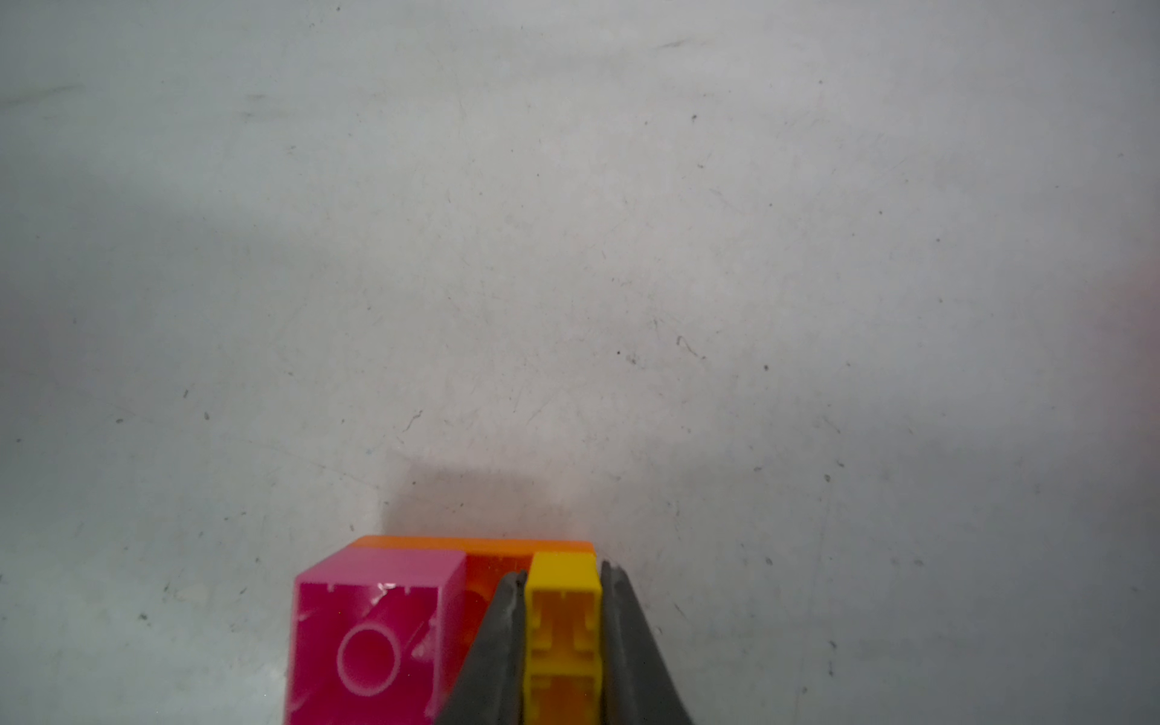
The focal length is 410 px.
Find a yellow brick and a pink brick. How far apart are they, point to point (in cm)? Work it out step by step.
Yellow brick: at (563, 627), depth: about 7.4 cm
Pink brick: at (370, 641), depth: about 8.6 cm
Gap across the image: about 4.2 cm
Depth gap = 8.6 - 7.4 = 1.2 cm
Distance = sqrt(gap across the image^2 + depth gap^2) = sqrt(4.2^2 + 1.2^2) = 4.4 cm
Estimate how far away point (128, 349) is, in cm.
13.1
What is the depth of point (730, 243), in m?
0.136
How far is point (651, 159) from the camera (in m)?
0.143
